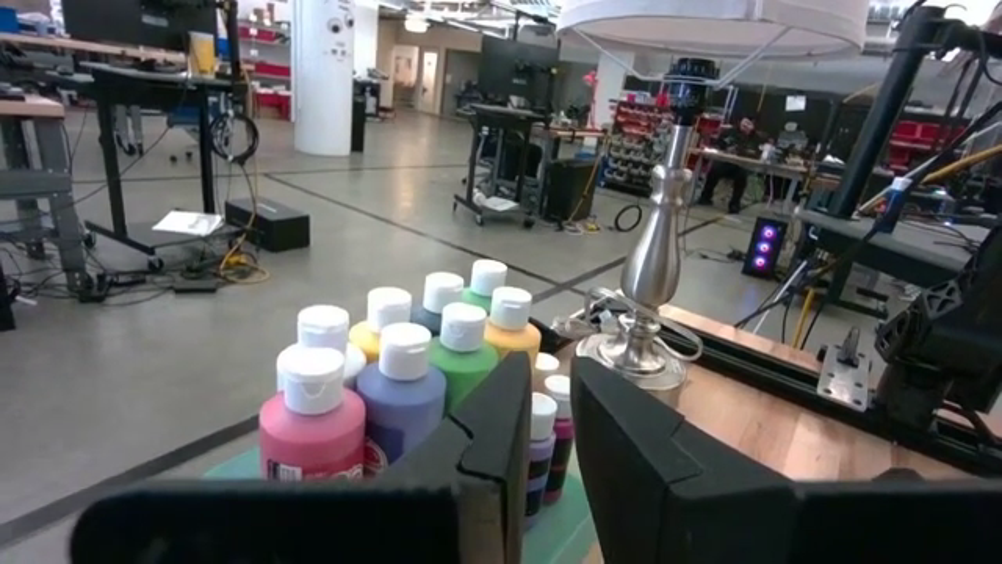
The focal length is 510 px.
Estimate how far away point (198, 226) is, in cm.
282.5
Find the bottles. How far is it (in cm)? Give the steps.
Location: (407, 376)
Endpoints: (363, 400), (444, 393)
Size in pixels = sqrt((444 - 363)^2 + (400 - 393)^2) = 81 px
Physical size: about 4.4 cm
Distance = focal length * physical size / size in pixels = 510 * 4.4 / 81 = 27.7 cm
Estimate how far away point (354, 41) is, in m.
5.439
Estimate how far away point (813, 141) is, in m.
5.072
